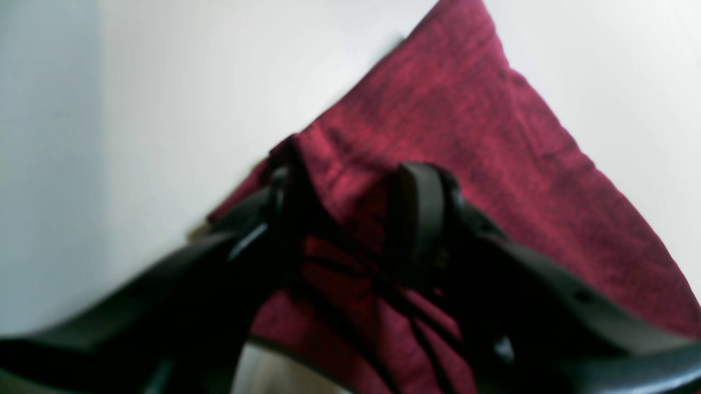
### Of point [304, 22] and point [103, 114], which lies nearer to the camera?
point [103, 114]

### How far away from the viewer does point [547, 79] sit in mm? Roughly is fine.
174

### How far is point [144, 23] from where the picture was taken in mm? Roughly is fine.
112

